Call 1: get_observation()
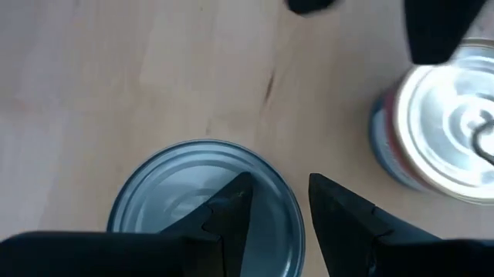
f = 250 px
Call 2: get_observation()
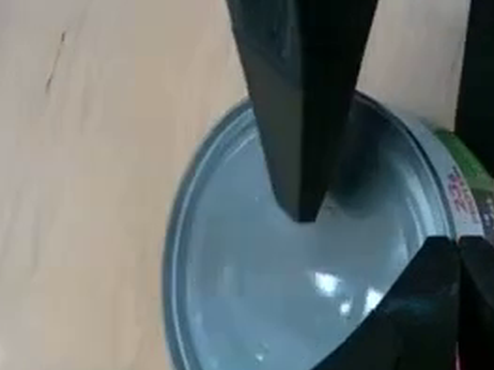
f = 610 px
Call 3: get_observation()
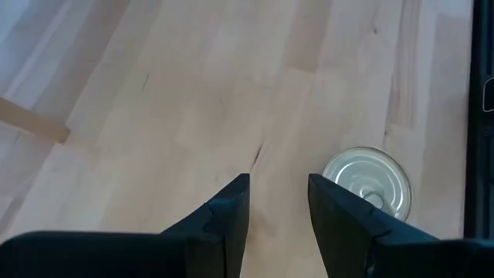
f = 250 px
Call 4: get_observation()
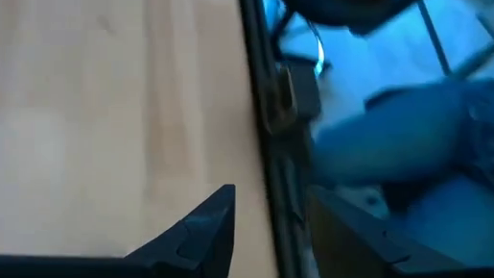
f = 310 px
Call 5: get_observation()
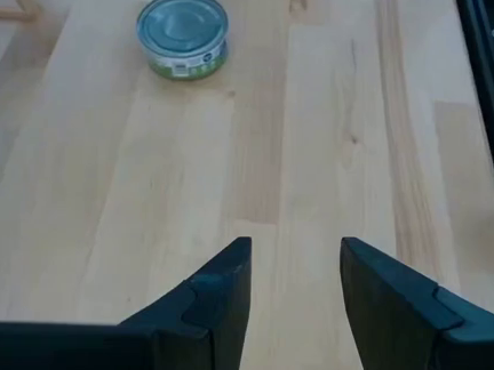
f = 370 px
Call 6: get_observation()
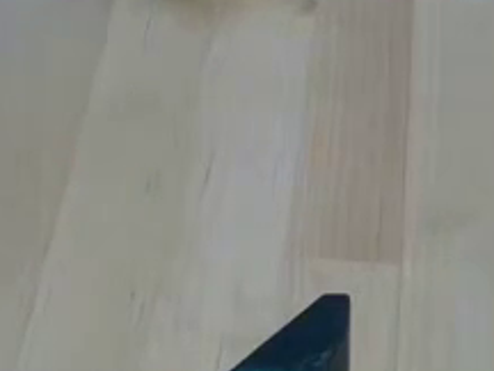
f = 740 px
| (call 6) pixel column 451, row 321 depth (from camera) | 10.8 in |
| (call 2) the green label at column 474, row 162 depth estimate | 4.9 in |
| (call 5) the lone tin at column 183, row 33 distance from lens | 13.3 in |
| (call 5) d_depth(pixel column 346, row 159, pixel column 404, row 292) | 9.9 in |
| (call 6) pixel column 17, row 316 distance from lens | 11.6 in |
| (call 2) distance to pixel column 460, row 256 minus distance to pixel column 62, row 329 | -4.7 in |
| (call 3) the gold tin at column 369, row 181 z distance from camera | 9.3 in |
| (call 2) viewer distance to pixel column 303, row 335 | 5.1 in |
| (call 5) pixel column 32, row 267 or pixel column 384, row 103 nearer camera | pixel column 32, row 267 |
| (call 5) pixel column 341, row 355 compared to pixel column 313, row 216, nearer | pixel column 341, row 355 |
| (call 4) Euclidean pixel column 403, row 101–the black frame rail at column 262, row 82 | 21.2 in |
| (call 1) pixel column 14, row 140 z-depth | 7.1 in |
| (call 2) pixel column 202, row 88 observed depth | 8.1 in |
